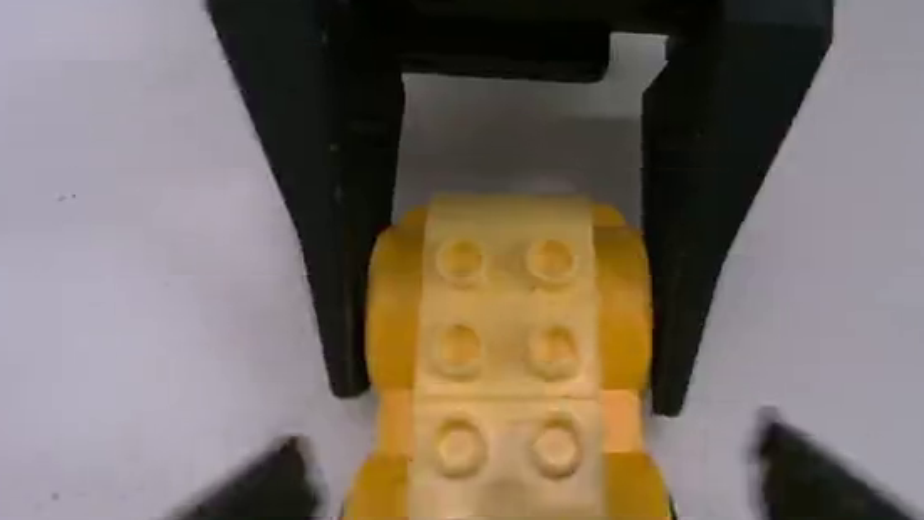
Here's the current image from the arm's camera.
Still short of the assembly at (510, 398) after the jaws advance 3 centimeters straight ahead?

no

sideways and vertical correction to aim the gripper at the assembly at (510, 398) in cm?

left 0.4; up 0.1

